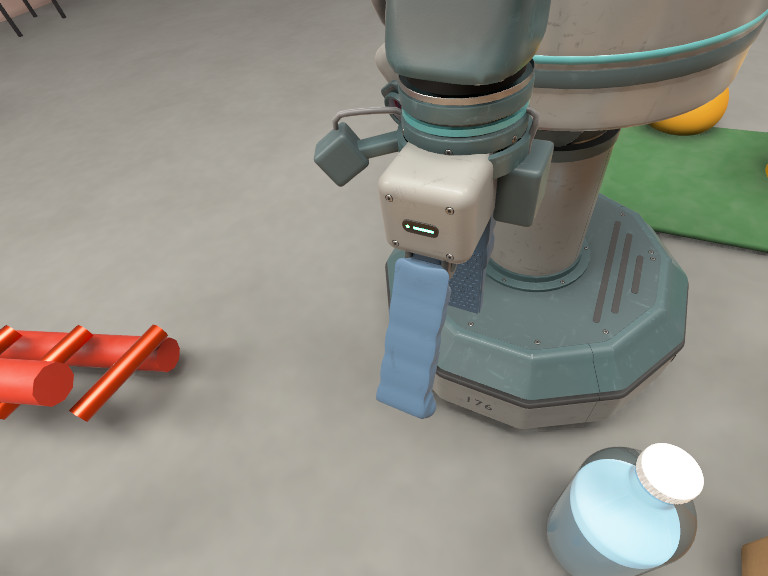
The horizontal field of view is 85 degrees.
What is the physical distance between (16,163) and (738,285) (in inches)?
94.50

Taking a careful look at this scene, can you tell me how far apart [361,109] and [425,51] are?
2.18 inches

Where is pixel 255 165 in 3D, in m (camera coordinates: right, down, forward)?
(-0.440, -0.420, 1.429)

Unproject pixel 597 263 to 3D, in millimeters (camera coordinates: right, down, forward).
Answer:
(360, -41, 703)

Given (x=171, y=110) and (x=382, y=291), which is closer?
(x=382, y=291)

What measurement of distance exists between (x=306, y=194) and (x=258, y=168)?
10.16 inches

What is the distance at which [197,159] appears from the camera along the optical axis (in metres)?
1.505

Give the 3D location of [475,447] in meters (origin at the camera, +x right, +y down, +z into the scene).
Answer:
(0.160, 0.278, 0.727)

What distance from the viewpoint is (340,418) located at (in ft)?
2.603

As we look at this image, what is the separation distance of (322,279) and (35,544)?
0.716 m

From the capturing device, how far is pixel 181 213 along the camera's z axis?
129.8cm

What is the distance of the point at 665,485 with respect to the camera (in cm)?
37.3

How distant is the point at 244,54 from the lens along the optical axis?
7.061ft

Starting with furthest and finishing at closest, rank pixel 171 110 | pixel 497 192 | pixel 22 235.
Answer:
pixel 171 110 > pixel 22 235 > pixel 497 192

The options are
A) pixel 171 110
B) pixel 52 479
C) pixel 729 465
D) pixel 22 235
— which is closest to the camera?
pixel 729 465

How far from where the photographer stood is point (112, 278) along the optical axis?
1.139 meters

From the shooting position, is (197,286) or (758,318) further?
(197,286)

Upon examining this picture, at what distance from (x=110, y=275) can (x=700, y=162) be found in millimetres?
1626

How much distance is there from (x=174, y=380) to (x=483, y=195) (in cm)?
89.3

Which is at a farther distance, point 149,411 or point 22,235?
point 22,235

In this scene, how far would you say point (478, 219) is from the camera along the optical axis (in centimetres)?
20.0

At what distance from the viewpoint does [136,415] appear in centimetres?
85.3

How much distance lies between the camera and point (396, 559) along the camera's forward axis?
24.98 inches
